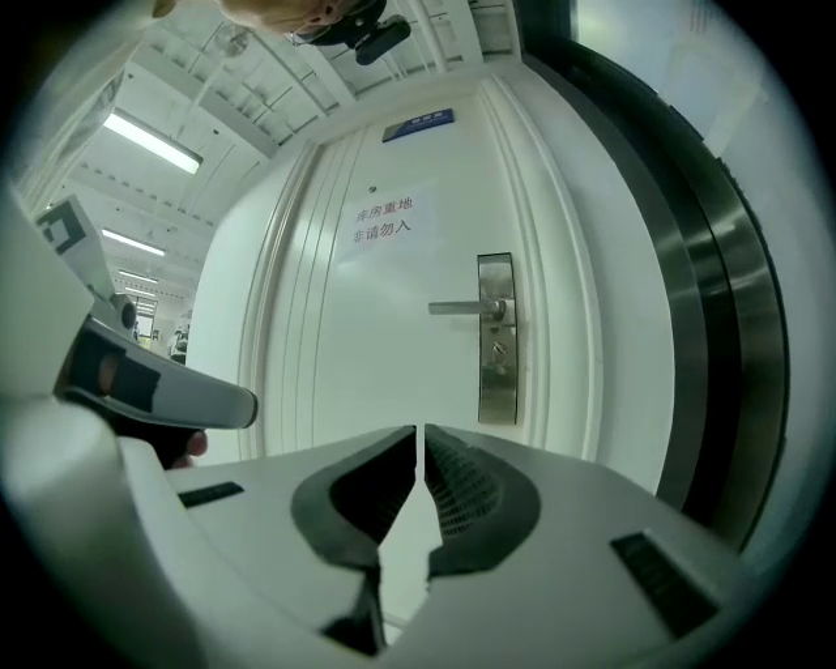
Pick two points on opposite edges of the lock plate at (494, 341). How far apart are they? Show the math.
Real size ~ 6.8 cm
Opposite edges: (480, 339), (516, 339)
Apparent size = 516 - 480 = 36 px
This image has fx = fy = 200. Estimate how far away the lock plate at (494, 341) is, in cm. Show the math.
Distance from the camera = focal length * real size / apparent size = 200 * 6.8 / 36 = 37.8 cm
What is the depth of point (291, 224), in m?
0.691
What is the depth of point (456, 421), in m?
0.360
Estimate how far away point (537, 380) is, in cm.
29.7
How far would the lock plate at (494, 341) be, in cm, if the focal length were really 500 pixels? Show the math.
Distance from the camera = focal length * real size / apparent size = 500 * 6.8 / 36 = 94.4 cm
